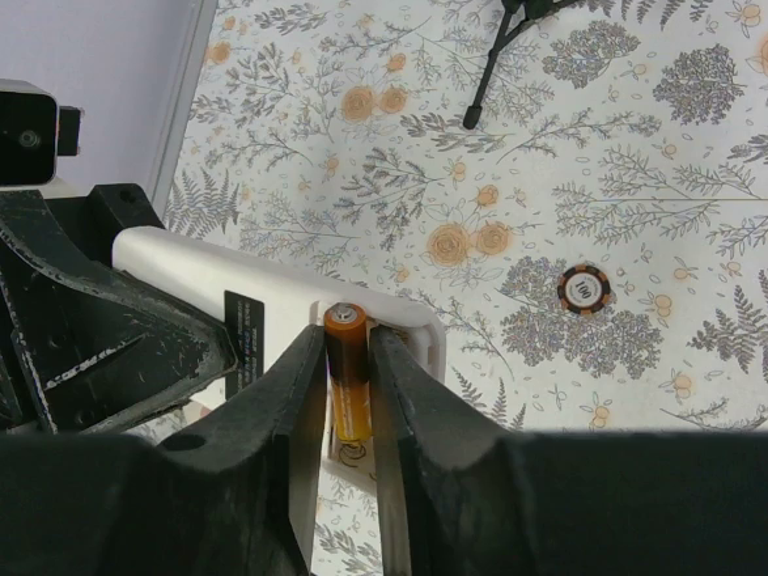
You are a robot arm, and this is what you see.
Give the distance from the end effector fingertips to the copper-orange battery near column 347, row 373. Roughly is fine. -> Around 0.01 meters, I'd say.
